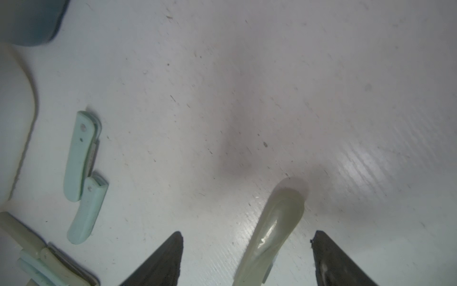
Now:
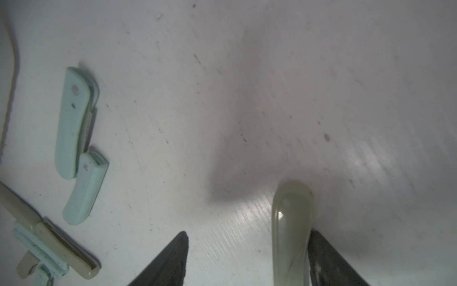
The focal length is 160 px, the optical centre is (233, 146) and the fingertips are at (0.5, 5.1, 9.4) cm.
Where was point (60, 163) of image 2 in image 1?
[67, 188]
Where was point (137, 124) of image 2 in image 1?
[131, 149]
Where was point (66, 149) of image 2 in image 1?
[73, 175]
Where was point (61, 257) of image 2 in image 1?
[62, 280]
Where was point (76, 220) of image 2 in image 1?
[78, 238]
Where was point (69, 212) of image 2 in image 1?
[73, 232]
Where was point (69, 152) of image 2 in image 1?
[75, 178]
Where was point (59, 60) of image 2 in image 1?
[71, 105]
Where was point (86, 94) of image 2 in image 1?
[92, 130]
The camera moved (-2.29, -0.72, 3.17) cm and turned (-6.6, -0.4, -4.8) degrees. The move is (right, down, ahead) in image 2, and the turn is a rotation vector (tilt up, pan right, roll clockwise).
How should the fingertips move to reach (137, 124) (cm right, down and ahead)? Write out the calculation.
In image 1: (131, 149)
Lens distortion: small
With the camera's turn undone = (131, 149) rotated by (6.6, 0.4, 4.8) degrees = (133, 122)
Disparity in x = 133 - 137 = -4 px, too small to triangulate
Depth ≈ 11.3 cm
Right of the camera = (x - centre x) · depth / focal length = (137 - 233) · 11.3 / 160 = -6.8 cm
Down from the camera = (y - centre y) · depth / focal length = (124 - 146) · 11.3 / 160 = -1.6 cm
Offset = (right, down, depth) - fingertips = (-6.8, -1.6, 11.3) - (0.5, 5.1, 9.4) = (-7.3, -6.7, 1.9) cm
Is that point where the fingertips would close? no
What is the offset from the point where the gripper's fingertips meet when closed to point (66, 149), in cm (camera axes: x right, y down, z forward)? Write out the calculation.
In image 1: (73, 175)
Lens distortion: small
With the camera's turn undone = (73, 175) rotated by (6.6, 0.4, 4.8) degrees = (76, 143)
Disparity in x = 76 - 66 = 10 px
Pixels from centre = 76 - 233 = -157 px
Depth = (focal length · move right - pixels from centre · move ahead) / disparity = (160 · (-2.29) - (-157) · 3.17) / 10 = (-366.4 - (-497.69)) / 10 = 131.29 / 10 = 13.1 cm
Right of the camera = (x - centre x) · depth / focal length = (66 - 233) · 13.1 / 160 = -13.7 cm
Down from the camera = (y - centre y) · depth / focal length = (149 - 146) · 13.1 / 160 = 0.2 cm
Offset = (right, down, depth) - fingertips = (-13.7, 0.2, 13.1) - (0.5, 5.1, 9.4) = (-14.2, -4.9, 3.7) cm
Is that point where the fingertips would close? no
